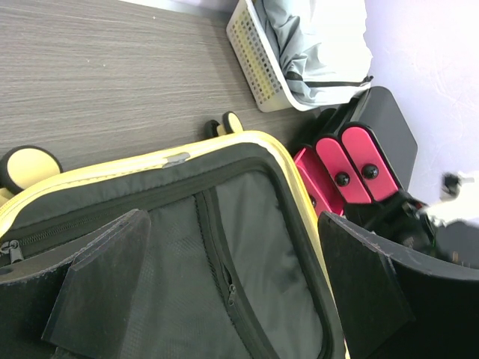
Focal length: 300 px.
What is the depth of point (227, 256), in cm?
38.9
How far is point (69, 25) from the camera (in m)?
0.394
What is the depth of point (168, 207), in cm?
33.7
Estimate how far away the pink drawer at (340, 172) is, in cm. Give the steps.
True size ≈ 4.7 cm
Opposite edges: (332, 178), (352, 166)
Size in the image = sqrt((352 - 332)^2 + (178 - 166)^2) = 23 px
Distance from the camera = focal length * true size / size in the image = 300 * 4.7 / 23 = 61.3 cm
